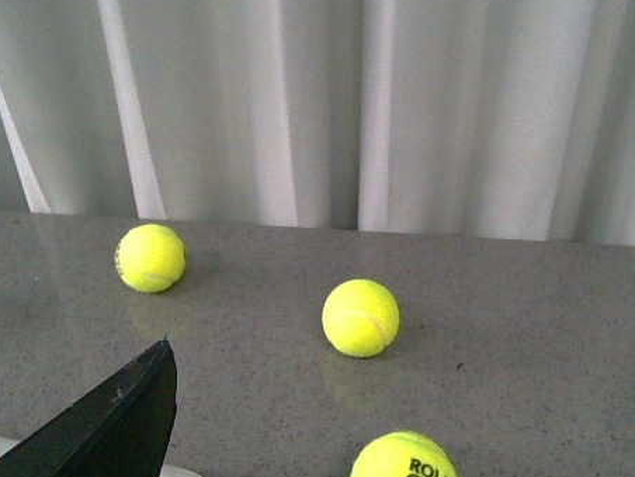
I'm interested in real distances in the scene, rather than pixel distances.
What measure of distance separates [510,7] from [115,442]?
0.579 meters

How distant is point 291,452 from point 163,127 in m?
0.404

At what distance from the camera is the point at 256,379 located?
0.480m

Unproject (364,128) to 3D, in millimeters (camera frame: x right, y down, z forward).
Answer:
(54, -124, 632)

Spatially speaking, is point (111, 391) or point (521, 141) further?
point (521, 141)

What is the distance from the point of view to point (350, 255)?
2.125 feet

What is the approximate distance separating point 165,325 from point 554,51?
47.1cm

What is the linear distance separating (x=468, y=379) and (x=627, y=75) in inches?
15.12

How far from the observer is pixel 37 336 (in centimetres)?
53.5

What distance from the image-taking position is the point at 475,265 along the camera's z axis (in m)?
0.626

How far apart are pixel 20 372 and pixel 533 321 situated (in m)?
0.469

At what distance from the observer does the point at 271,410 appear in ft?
1.476

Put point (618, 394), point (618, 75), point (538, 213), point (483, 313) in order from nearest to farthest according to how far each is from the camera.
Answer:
point (618, 394) → point (483, 313) → point (618, 75) → point (538, 213)

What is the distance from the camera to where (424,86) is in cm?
59.6

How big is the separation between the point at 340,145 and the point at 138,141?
234 millimetres

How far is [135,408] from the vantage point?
0.086 m

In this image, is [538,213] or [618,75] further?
[538,213]

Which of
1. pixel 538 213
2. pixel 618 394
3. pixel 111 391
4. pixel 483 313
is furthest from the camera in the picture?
pixel 538 213

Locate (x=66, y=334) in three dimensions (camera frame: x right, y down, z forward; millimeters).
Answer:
(-234, 89, 537)

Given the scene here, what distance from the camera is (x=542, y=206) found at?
0.650 metres

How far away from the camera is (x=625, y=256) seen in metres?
0.635

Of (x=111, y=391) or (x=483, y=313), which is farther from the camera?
(x=483, y=313)

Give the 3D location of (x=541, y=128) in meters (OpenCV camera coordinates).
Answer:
(0.245, -0.120, 0.595)
